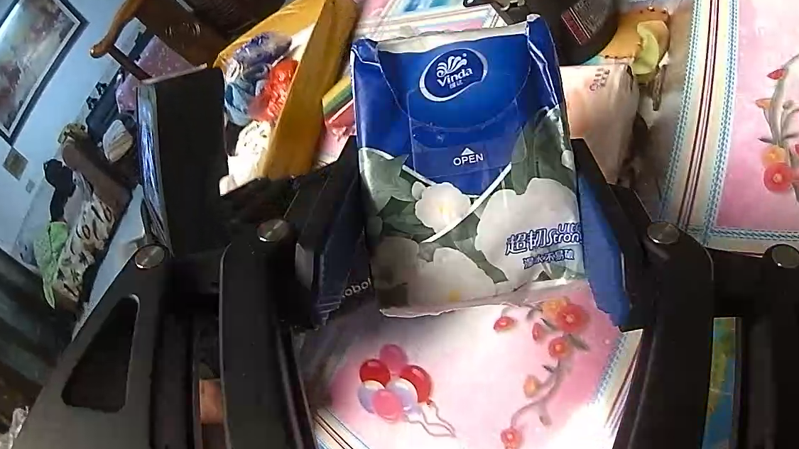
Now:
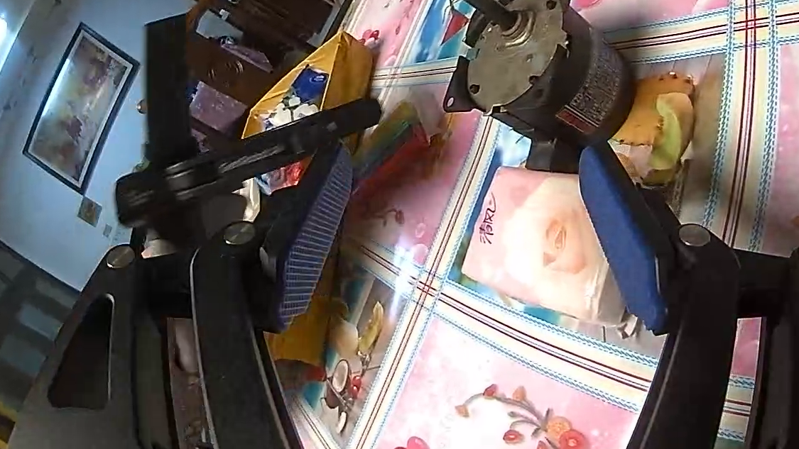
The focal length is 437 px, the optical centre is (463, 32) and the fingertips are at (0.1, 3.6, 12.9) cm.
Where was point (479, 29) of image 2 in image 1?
out of view
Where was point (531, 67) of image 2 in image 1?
out of view
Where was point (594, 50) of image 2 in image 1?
out of view
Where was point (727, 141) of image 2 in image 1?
[697, 51]
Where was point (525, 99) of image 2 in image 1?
out of view
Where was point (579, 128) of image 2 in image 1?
[575, 33]
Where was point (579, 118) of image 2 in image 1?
[577, 24]
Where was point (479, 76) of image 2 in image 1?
out of view
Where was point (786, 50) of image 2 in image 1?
out of view
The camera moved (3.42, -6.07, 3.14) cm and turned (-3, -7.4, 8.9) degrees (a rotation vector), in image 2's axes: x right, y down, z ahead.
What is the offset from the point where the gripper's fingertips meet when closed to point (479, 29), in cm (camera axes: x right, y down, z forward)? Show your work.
Same point in image 1: out of view, so can't triangulate
Depth ≈ 20.6 cm
Right of the camera = (x - centre x) × depth / focal length = (479 - 463) × 20.6 / 437 = 0.8 cm
Down from the camera = (y - centre y) × depth / focal length = (29 - 32) × 20.6 / 437 = -0.1 cm
From the fingertips = (right, down, depth) - fingertips = (0.8, -0.1, 20.6) - (0.1, 3.6, 12.9) = (0.7, -3.7, 7.7) cm
If I closed now, would that point be between the fingertips? no
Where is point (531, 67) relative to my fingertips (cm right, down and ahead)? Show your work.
Same point in image 1: out of view, so can't triangulate
Depth ≈ 16.6 cm
Right of the camera = (x - centre x) × depth / focal length = (531 - 463) × 16.6 / 437 = 2.6 cm
Down from the camera = (y - centre y) × depth / focal length = (67 - 32) × 16.6 / 437 = 1.3 cm
From the fingertips = (right, down, depth) - fingertips = (2.6, 1.3, 16.6) - (0.1, 3.6, 12.9) = (2.5, -2.3, 3.7) cm
If I closed now, would that point be between the fingertips? no
